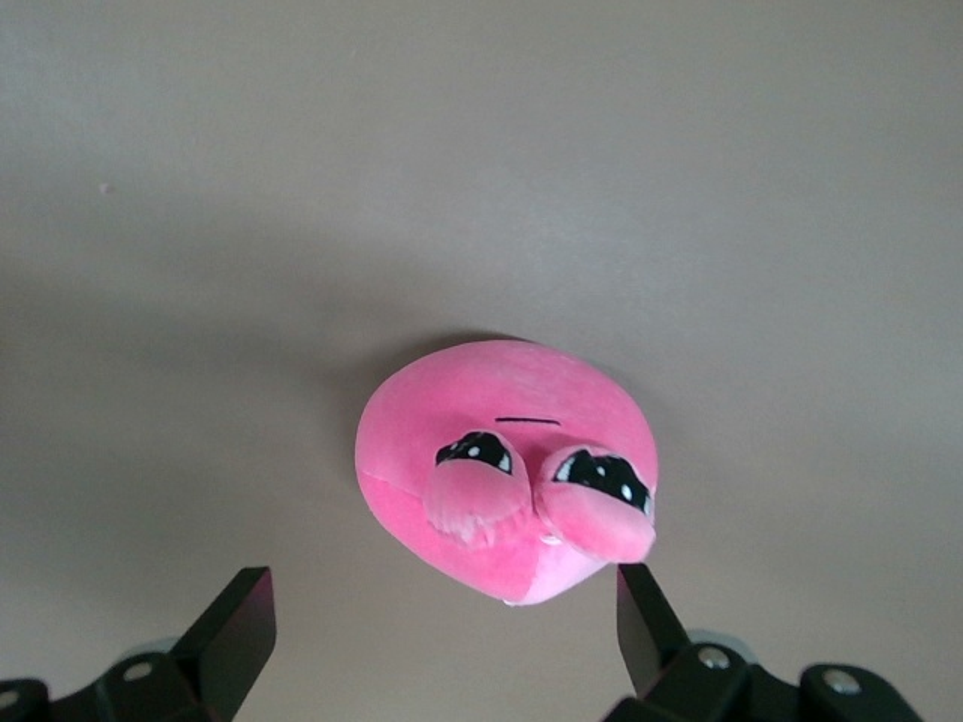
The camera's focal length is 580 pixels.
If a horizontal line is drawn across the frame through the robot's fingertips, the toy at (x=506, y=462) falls above it.
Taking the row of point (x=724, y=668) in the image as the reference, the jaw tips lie above it.
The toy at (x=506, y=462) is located 9.0 centimetres from the end effector's fingertips.
